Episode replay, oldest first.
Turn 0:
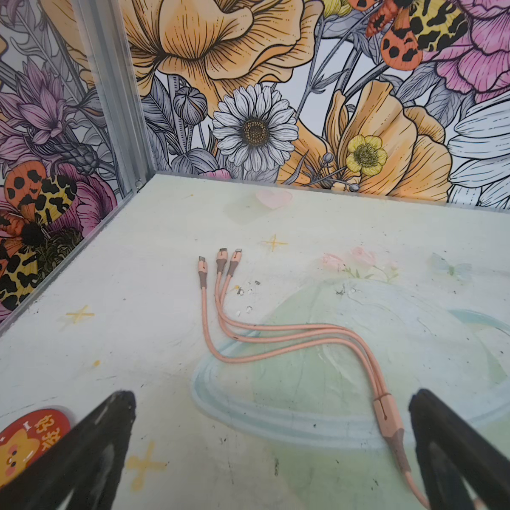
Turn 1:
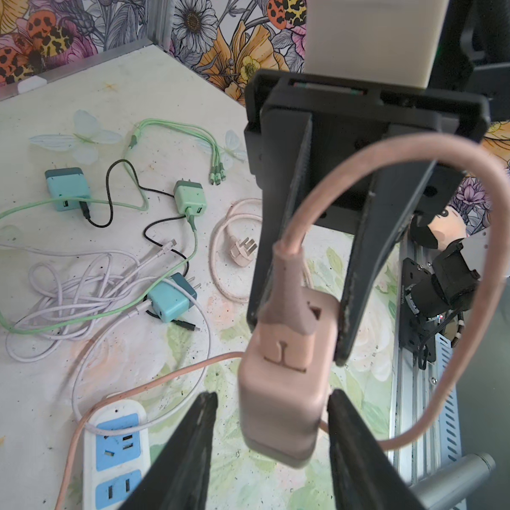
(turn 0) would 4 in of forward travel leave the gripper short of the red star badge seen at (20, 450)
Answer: No.
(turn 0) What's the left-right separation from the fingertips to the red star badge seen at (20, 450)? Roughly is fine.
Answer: 6 in to the left.
